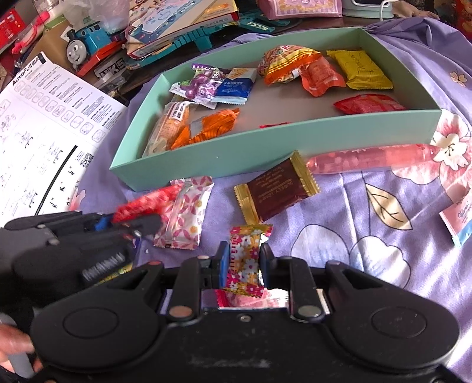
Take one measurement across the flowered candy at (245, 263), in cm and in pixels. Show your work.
Actual span: about 5.2 cm
Edges: (241, 295), (252, 224)
Apparent span = sqrt((252 - 241)^2 + (295 - 224)^2) = 72 px
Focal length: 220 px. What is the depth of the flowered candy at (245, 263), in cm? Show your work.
Distance = focal length * actual span / apparent span = 220 * 5.2 / 72 = 15.9 cm
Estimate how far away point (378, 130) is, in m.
0.170
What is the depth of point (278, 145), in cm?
20.1
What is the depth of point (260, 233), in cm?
14.8
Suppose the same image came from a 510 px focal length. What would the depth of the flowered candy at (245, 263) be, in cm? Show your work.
Distance = focal length * actual span / apparent span = 510 * 5.2 / 72 = 36.8 cm
